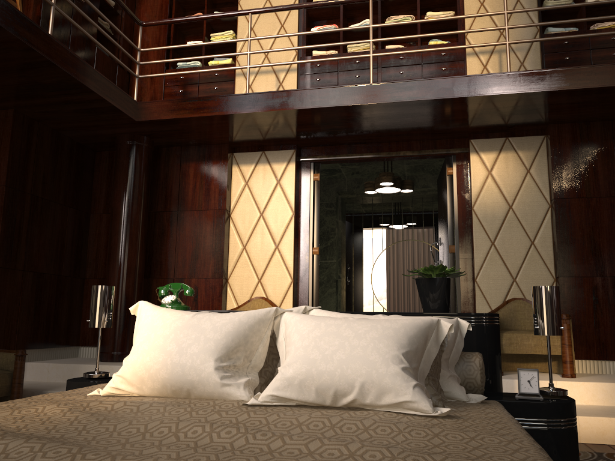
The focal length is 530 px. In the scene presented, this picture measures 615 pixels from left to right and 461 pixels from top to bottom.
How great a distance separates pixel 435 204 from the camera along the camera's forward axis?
20.8 feet

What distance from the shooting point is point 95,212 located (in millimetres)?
4996

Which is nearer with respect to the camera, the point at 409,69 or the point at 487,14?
the point at 487,14

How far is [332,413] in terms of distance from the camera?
4.46ft

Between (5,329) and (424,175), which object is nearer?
(5,329)

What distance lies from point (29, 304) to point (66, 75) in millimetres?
1844

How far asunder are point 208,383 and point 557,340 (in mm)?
2923

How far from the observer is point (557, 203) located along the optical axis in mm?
4127

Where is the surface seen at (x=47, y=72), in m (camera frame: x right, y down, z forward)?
(-1.70, -1.03, 3.49)

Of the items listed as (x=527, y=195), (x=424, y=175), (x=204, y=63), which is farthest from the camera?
(x=424, y=175)

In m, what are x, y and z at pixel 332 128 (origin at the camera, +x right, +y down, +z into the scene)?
(0.21, -0.85, 4.40)

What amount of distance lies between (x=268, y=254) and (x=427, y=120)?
5.70 ft

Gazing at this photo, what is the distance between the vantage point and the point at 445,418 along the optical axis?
1.33 metres

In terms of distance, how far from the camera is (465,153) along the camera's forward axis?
4.57 metres

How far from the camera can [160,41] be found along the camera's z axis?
17.5ft

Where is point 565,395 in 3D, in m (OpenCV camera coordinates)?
(0.91, 0.58, 1.87)

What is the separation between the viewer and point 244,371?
1.61m

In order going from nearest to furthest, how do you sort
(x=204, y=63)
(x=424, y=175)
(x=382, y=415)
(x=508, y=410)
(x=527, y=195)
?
(x=382, y=415) → (x=508, y=410) → (x=527, y=195) → (x=204, y=63) → (x=424, y=175)

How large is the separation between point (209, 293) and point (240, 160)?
4.04 ft

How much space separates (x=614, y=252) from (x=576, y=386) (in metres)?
1.22

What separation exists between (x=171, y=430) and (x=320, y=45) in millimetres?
3562

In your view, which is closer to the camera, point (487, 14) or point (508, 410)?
point (508, 410)

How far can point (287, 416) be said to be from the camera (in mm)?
1233
